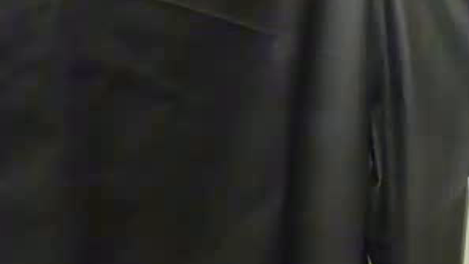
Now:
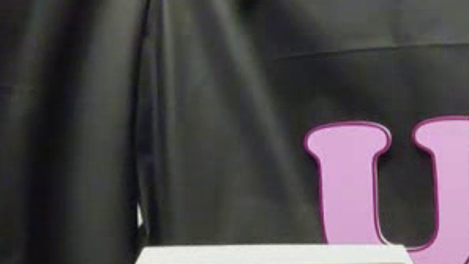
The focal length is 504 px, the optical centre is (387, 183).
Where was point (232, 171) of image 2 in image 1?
[462, 124]
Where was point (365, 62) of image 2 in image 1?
out of view
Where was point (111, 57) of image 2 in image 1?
[347, 15]
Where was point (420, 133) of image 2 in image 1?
out of view
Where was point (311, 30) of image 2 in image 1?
out of view
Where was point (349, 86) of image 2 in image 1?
out of view
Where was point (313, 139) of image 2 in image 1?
out of view
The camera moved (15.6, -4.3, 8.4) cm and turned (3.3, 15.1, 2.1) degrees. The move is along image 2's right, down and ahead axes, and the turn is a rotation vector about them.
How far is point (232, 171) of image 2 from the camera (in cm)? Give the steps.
Match in image 1: (462, 124)
Lens distortion: too large to triangulate
Depth ≈ 81.9 cm
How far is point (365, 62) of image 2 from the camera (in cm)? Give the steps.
Match in image 1: out of view, so can't triangulate
Depth ≈ 77.5 cm
